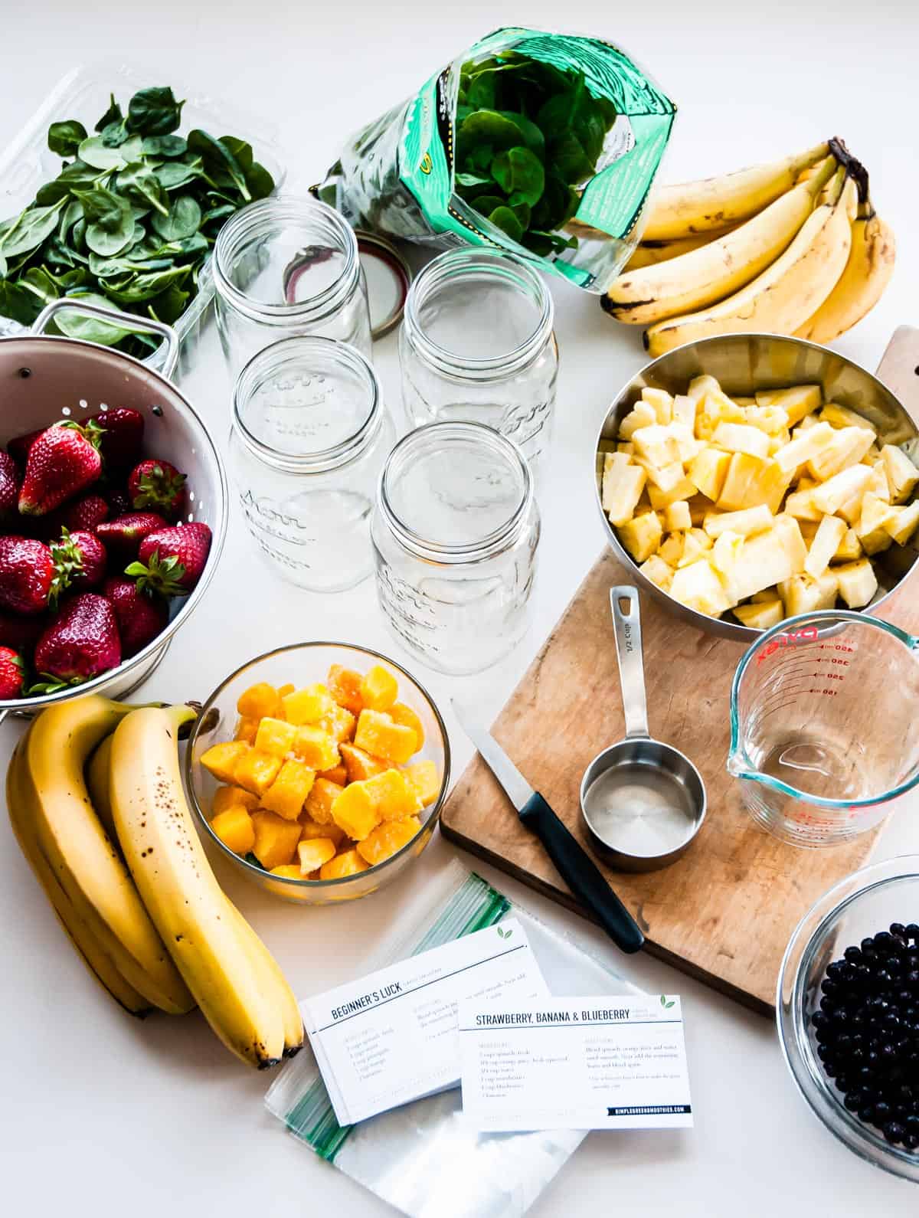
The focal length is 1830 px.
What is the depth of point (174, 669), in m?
1.038
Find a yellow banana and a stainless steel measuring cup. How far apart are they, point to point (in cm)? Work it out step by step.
Yellow banana: at (188, 887), depth ≈ 90.1 cm
Stainless steel measuring cup: at (639, 770), depth ≈ 100.7 cm
Difference in the image plane ≈ 23.8 cm
Depth difference = 100.7 - 90.1 = 10.6 cm
Total distance = √(difference in the image plane² + depth difference²) = √(23.8² + 10.6²) = 26.1 cm
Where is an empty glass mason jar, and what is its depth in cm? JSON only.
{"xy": [311, 460], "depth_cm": 95.4}
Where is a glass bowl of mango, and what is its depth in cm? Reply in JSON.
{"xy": [319, 770], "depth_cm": 94.7}
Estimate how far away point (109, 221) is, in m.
1.087
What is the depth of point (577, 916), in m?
0.980
